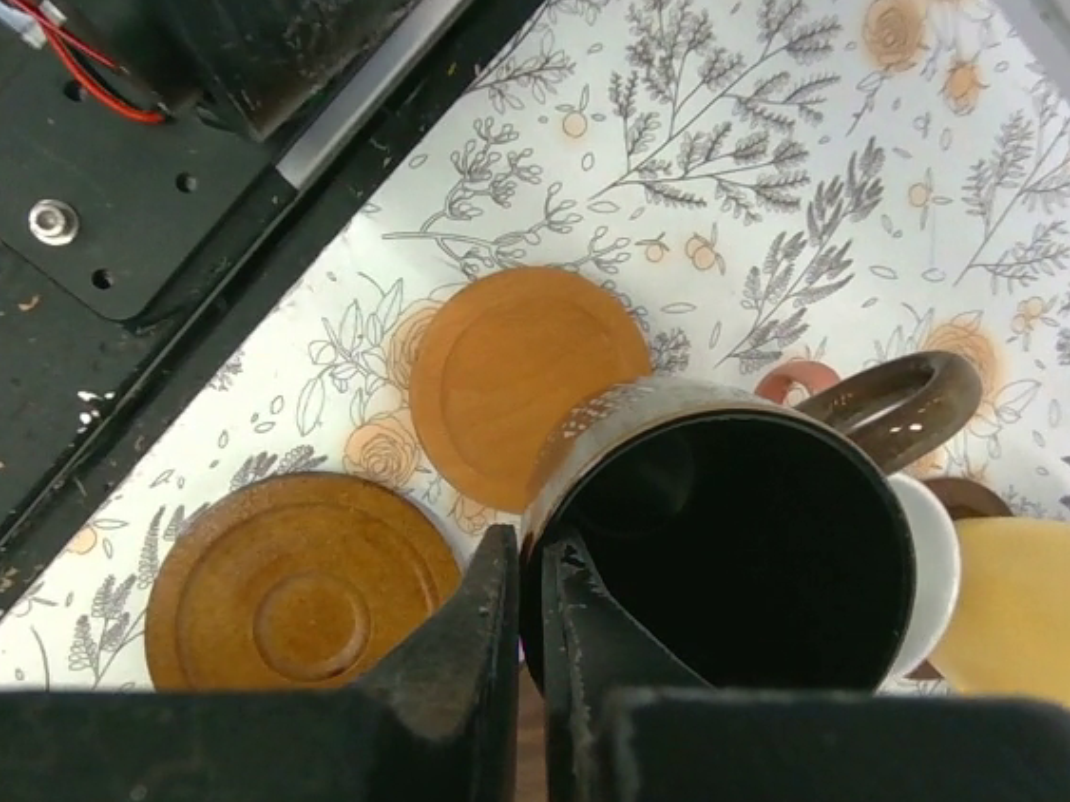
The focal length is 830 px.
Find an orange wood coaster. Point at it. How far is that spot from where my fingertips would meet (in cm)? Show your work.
Where the fingertips would meet: pixel (533, 540), depth ≈ 14.9 cm
Orange wood coaster: pixel (533, 339), depth ≈ 29.8 cm
Ahead = object depth - fingertip depth = 29.8 - 14.9 = 14.9 cm
Right of the fingertips ≈ -0.1 cm
Down from the fingertips ≈ -5.4 cm
Distance = √(ahead² + right² + down²) = √(14.9² + (-0.1)² + (-5.4)²) = 15.8 cm
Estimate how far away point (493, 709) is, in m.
0.07
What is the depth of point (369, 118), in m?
0.28
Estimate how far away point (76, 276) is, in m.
0.26
